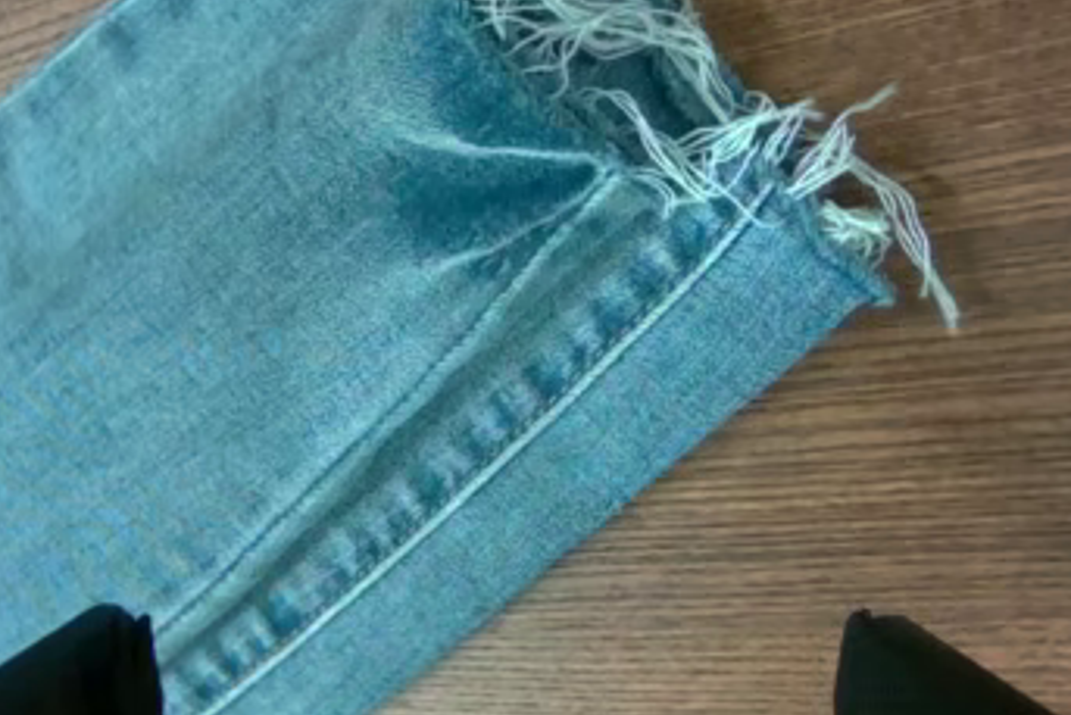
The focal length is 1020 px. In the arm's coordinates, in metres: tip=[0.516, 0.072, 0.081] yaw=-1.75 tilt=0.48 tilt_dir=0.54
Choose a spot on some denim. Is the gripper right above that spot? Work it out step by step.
Denim: at (357, 263)
Going straight down, the gripper lands at: (665, 450)
Gap right in the image ≈ -0.061 m
Gap up in the image ≈ 0.033 m
Image right, in the arm's axes = (cos(yaw), sin(yaw)) = (cos(-1.75), sin(-1.75)) = (-0.178, -0.984)
Image up, in the arm's axes = (-sin(yaw), cos(yaw)) = (0.984, -0.178)
Move = gap right × image right + gap up × image up = -0.061 × (-0.178, -0.984) + 0.033 × (0.984, -0.178) = (0.043, 0.054) m
New position = tip + move = (0.516, 0.072) + (0.043, 0.054) = (0.559, 0.126) m
Length of the move = √(0.043² + 0.054²) = 0.069 m
Lined up (within 0.02 m)? 0.069 ≥ 0.02, so no
